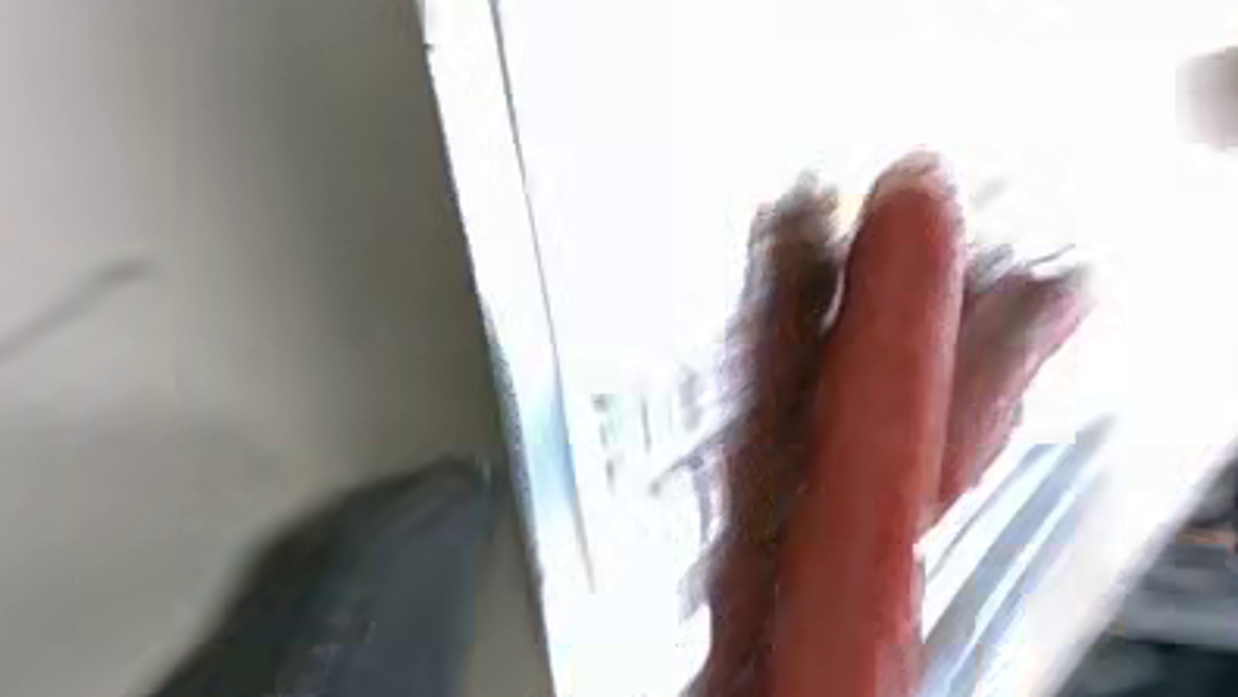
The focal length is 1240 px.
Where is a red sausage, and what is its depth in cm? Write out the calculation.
Pixel: (848, 604)
Opposite edges: (797, 503), (928, 520)
Span in pixels = sqrt((928 - 797)^2 + (520 - 503)^2) = 132 px
Actual span: about 1.5 cm
Depth = focal length * actual span / span in pixels = 1240 * 1.5 / 132 = 14.1 cm
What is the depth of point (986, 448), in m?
0.174
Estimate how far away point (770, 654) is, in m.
0.137
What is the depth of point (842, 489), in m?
0.138
